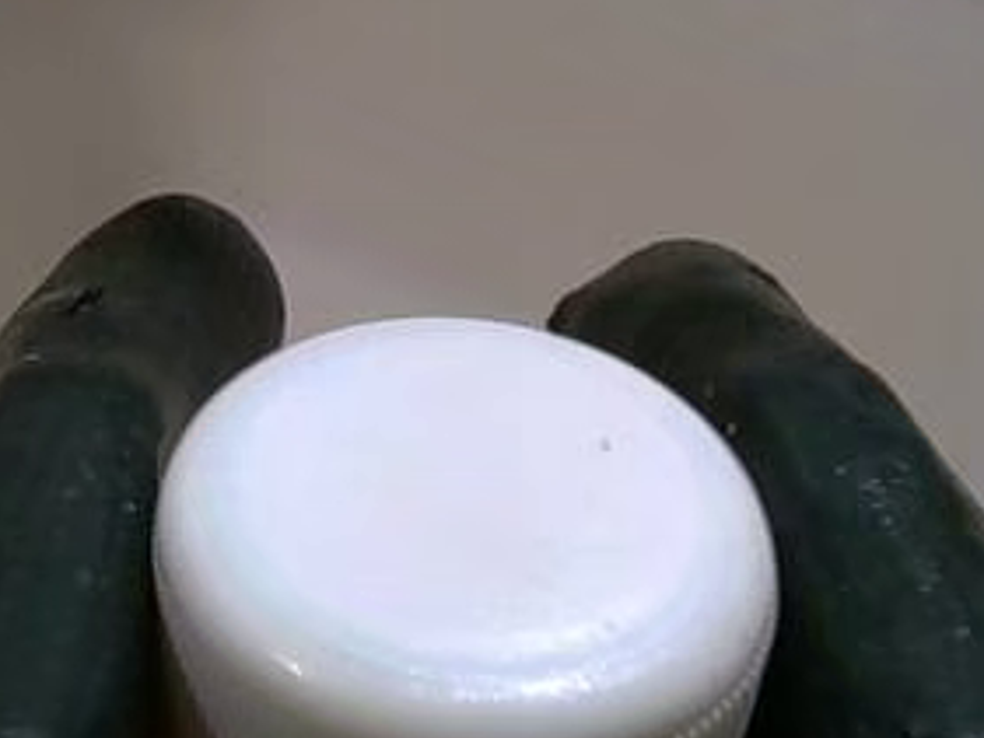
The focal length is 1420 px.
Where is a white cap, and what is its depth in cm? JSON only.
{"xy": [463, 561], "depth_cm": 6.0}
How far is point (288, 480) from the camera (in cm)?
6.3
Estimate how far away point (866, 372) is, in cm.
7.4
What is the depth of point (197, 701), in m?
0.061
